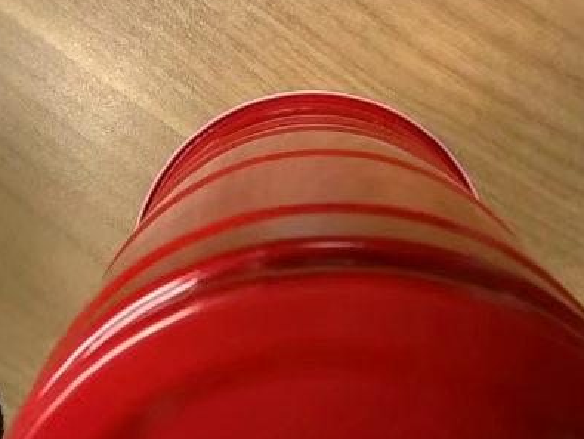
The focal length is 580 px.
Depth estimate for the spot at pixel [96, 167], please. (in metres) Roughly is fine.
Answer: 0.15 metres.
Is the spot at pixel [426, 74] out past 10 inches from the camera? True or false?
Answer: False.
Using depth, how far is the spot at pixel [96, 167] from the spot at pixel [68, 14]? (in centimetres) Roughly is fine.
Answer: 4 centimetres.
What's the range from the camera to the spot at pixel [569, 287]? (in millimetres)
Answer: 158 millimetres.
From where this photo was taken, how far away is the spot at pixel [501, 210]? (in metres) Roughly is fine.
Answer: 0.15 metres.
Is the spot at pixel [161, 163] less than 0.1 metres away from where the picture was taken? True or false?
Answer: False.
